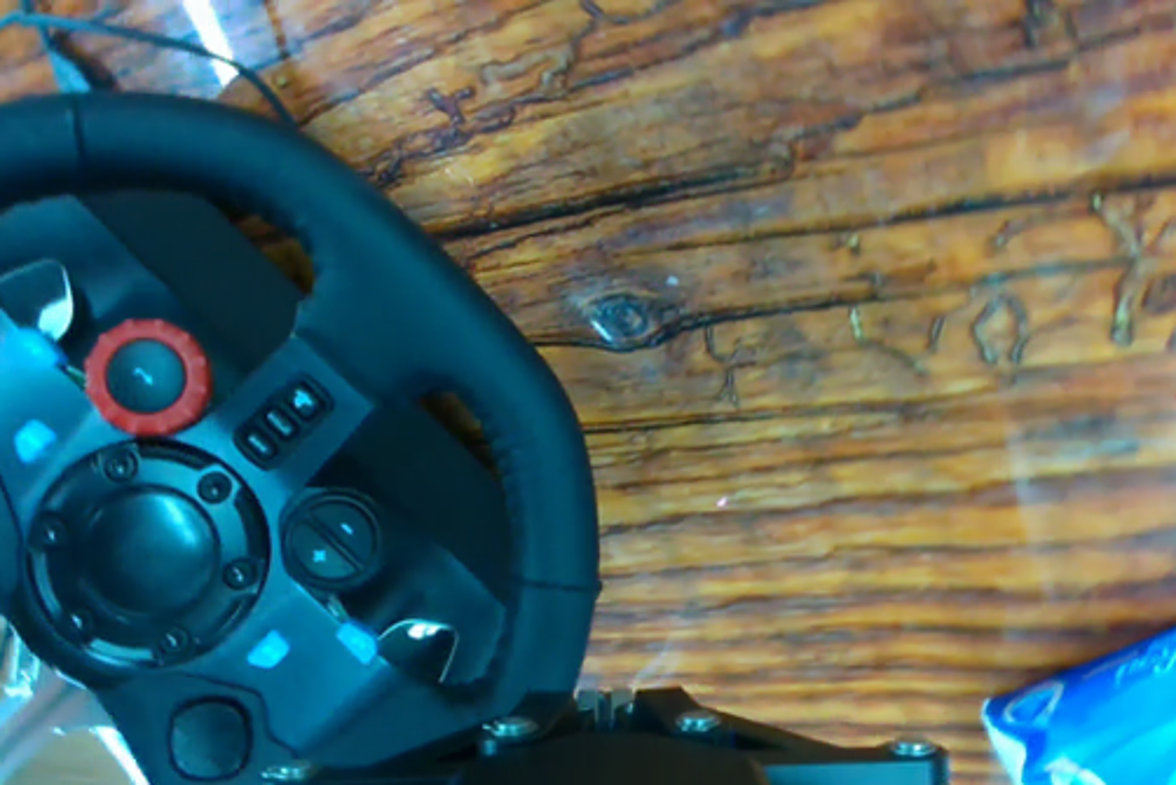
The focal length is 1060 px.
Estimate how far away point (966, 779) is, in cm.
48.5
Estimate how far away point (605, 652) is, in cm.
52.8
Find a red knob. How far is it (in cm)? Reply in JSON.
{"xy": [148, 373], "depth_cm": 32.4}
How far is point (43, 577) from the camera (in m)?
0.33
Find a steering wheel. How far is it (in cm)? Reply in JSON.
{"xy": [113, 504], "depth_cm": 32.9}
